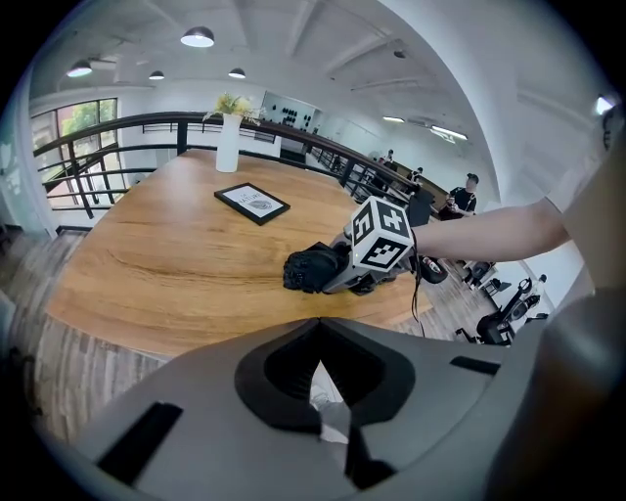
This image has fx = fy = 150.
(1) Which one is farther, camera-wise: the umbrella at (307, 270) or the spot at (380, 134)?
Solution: Seen from the camera, of the umbrella at (307, 270) and the spot at (380, 134) the further one is the spot at (380, 134).
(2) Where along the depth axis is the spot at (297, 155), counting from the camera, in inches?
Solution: Along the camera's viewing axis, the spot at (297, 155) is 217.2 in out.
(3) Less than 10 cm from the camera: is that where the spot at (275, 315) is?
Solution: No
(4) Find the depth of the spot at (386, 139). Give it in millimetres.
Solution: The camera sees the spot at (386, 139) at a depth of 4609 mm.
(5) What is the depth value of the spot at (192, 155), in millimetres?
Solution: The distance between the lens and the spot at (192, 155) is 580 mm.
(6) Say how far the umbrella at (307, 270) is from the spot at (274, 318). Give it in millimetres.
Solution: The segment joining the umbrella at (307, 270) and the spot at (274, 318) has a length of 103 mm.
